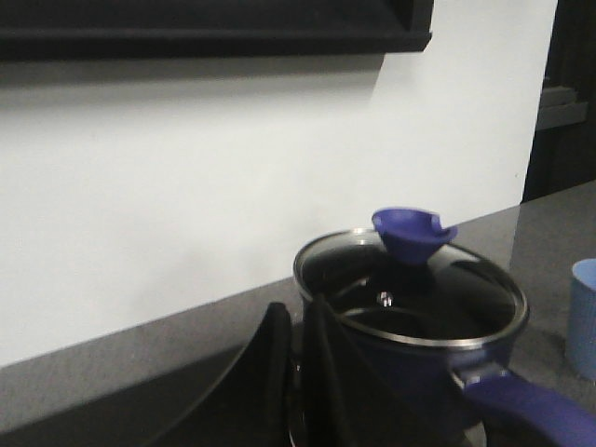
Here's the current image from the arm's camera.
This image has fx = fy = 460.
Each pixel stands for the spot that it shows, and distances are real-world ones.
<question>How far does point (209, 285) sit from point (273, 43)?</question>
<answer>29.4 cm</answer>
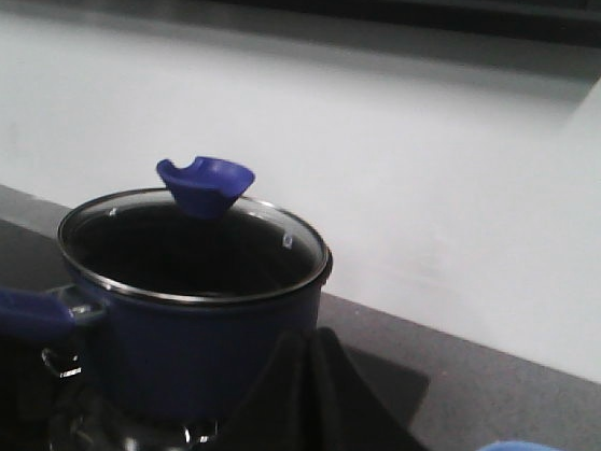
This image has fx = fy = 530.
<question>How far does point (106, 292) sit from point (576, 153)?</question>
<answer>40.8 cm</answer>
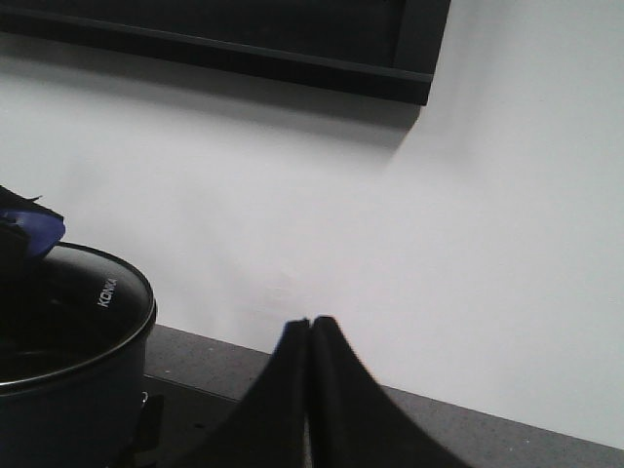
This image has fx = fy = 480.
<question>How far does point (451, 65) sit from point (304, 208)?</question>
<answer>20.1 cm</answer>
